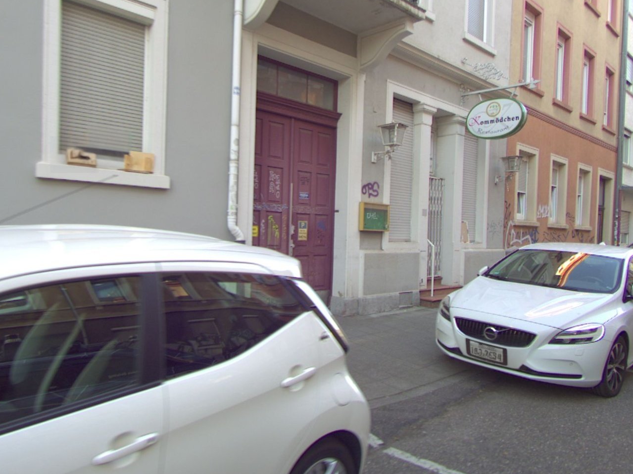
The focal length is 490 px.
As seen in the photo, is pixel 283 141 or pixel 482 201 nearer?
pixel 283 141

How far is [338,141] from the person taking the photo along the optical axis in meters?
8.22

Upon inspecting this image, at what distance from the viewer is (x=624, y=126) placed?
62.1 ft

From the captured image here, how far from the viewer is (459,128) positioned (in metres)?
10.6

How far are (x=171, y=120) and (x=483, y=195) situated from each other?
8.11 m

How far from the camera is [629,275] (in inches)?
233

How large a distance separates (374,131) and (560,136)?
27.9 feet

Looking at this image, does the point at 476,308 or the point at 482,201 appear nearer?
the point at 476,308

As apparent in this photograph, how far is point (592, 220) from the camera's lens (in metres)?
17.1

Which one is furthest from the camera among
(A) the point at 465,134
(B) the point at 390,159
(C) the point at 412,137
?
(A) the point at 465,134

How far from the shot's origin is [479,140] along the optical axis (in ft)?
38.2

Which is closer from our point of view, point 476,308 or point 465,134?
point 476,308

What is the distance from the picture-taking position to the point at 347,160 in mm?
8130

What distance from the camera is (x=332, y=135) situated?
822 cm

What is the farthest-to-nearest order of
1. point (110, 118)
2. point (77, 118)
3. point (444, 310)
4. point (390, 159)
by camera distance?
point (390, 159)
point (444, 310)
point (110, 118)
point (77, 118)

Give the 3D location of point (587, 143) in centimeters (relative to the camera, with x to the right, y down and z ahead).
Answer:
(824, -278, 1643)

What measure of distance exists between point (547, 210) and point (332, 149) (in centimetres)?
833

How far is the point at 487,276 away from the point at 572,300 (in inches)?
43.8

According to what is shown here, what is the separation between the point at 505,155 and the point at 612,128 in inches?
352

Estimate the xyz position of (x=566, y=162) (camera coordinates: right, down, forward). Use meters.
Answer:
(7.15, -2.07, 15.36)

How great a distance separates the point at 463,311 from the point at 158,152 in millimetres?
3807

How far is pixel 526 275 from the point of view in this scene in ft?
20.2

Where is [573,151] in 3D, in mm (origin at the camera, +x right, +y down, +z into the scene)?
(7419, -2394, 15541)
